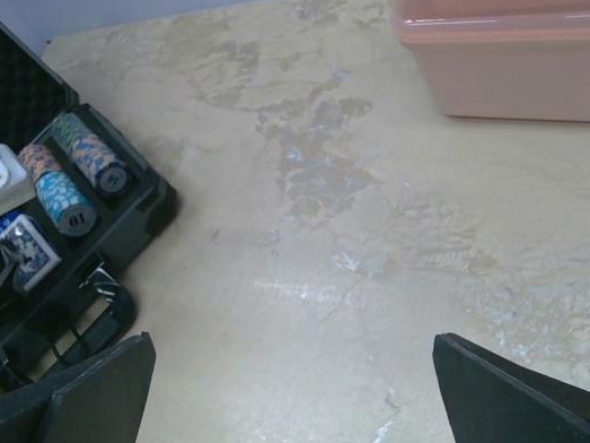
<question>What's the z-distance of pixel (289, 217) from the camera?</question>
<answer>Approximately 45.0cm.</answer>
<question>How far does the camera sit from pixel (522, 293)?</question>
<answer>33.8cm.</answer>
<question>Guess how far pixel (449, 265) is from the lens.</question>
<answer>36.9cm from the camera.</answer>
